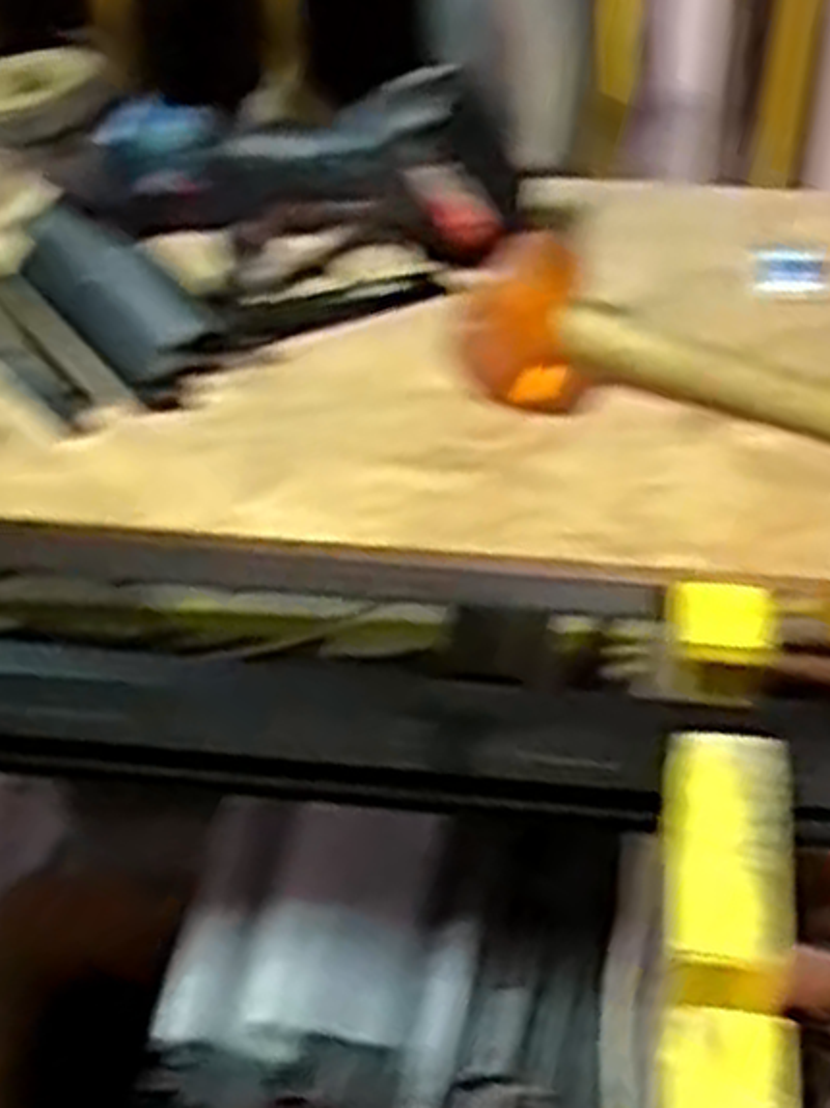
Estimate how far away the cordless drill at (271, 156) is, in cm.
100.1
